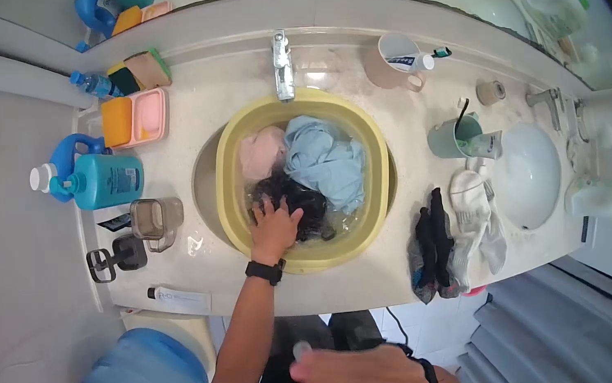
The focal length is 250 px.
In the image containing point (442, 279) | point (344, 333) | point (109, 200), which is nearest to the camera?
point (109, 200)

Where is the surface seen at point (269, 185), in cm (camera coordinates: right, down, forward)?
(-7.8, -1.2, 53.9)

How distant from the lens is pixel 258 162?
20.36 inches

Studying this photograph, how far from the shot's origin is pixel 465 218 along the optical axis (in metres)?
0.484

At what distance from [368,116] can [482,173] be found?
289 mm

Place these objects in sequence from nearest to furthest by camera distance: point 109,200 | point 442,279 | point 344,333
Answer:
1. point 109,200
2. point 442,279
3. point 344,333

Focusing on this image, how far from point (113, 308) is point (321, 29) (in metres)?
0.811

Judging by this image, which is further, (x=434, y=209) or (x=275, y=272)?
(x=434, y=209)

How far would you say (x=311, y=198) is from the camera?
1.736 feet

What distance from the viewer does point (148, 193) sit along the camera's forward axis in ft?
1.565

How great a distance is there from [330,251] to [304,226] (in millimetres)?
77

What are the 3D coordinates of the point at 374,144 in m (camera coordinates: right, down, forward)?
(0.138, -0.096, 0.491)

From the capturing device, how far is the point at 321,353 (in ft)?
0.496

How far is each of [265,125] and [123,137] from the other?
30.9 cm

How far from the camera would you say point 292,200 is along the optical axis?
0.535m

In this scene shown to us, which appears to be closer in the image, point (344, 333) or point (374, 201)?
point (374, 201)

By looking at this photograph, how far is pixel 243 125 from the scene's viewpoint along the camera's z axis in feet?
1.670

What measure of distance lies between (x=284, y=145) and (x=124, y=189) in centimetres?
34.1

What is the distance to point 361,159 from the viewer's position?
0.524m

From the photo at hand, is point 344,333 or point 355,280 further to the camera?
point 344,333

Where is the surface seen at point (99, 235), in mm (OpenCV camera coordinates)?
(-518, 101, 470)

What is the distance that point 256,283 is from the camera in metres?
0.378

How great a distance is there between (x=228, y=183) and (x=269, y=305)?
25.2 centimetres
